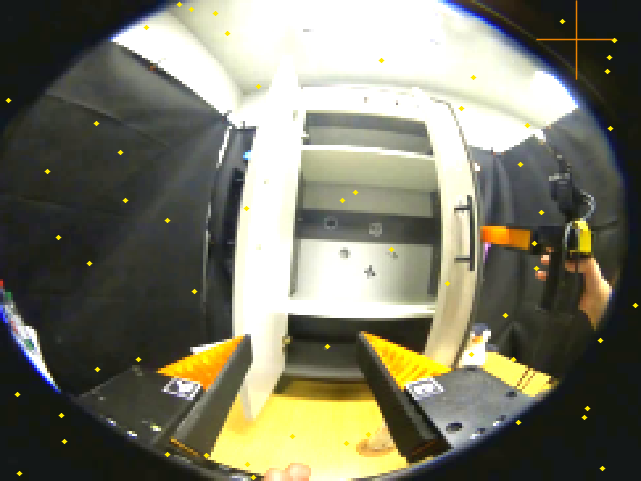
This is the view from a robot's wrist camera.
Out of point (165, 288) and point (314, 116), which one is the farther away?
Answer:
point (165, 288)
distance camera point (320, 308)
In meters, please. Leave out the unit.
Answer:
0.477
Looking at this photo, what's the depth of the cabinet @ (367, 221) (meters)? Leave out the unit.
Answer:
0.730
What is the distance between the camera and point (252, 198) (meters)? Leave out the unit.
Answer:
0.225
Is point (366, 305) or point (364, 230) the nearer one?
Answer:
point (366, 305)
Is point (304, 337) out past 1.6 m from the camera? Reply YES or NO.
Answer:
NO.
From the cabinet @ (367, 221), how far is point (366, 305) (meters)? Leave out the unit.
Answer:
0.335
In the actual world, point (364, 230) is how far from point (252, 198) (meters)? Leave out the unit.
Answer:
0.554
